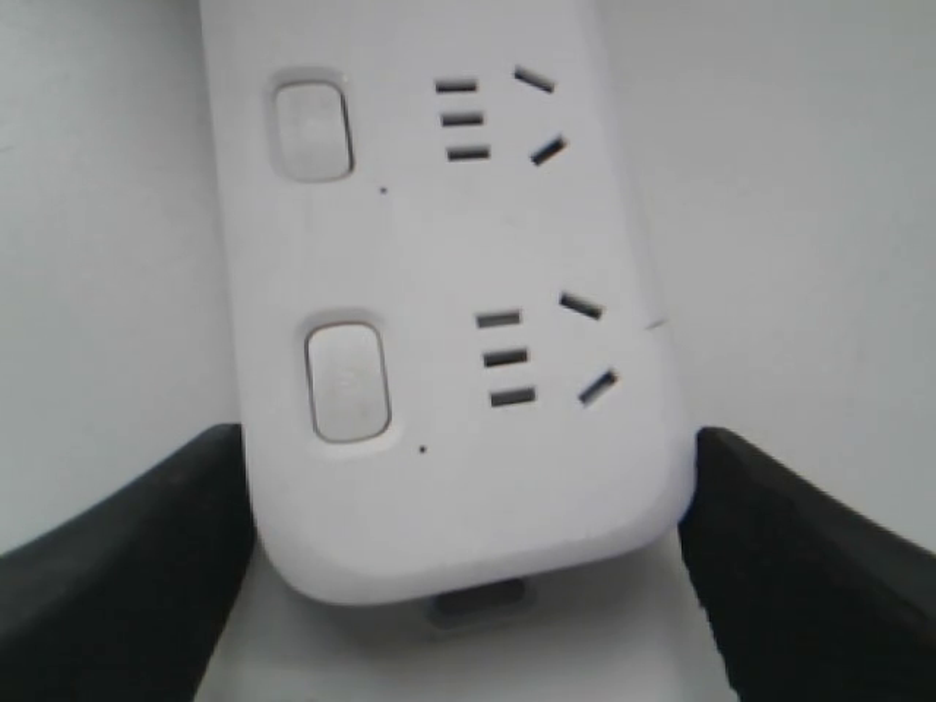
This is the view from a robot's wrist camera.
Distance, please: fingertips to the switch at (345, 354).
3.9 cm
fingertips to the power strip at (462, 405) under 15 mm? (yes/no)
No
